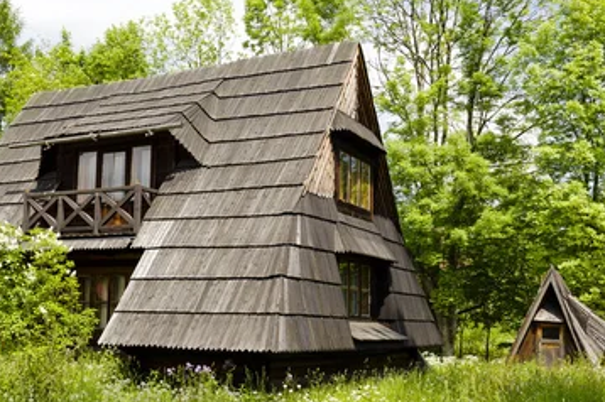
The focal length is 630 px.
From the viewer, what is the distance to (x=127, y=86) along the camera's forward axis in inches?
730

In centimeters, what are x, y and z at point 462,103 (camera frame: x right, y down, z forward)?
(652, -396, 2713)

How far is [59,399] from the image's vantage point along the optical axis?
8198 mm

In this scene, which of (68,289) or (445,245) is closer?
(68,289)

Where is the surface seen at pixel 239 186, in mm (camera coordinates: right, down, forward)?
(-1366, -300, 13498)

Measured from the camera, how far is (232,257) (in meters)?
12.1

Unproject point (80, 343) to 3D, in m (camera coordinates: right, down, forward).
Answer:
(-4.08, 2.62, 11.17)

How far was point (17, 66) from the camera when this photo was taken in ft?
117

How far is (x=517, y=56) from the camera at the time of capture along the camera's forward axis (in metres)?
24.5

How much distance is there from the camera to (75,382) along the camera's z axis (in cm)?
914

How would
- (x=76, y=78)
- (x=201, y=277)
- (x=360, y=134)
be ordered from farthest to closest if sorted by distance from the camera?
1. (x=76, y=78)
2. (x=360, y=134)
3. (x=201, y=277)

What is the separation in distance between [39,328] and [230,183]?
4.93 meters

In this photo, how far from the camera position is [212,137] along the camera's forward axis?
1517 centimetres

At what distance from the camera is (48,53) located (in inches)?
1444

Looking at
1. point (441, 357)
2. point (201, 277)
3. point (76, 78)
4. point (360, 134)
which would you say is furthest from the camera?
point (76, 78)

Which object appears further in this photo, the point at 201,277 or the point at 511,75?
the point at 511,75

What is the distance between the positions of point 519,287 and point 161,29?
2128cm

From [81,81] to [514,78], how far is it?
66.5 ft

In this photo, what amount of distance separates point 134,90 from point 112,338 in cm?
886

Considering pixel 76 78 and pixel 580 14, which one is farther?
pixel 76 78

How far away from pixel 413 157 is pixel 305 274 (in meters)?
13.9

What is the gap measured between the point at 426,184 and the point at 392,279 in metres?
9.52

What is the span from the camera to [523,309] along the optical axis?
2508 centimetres
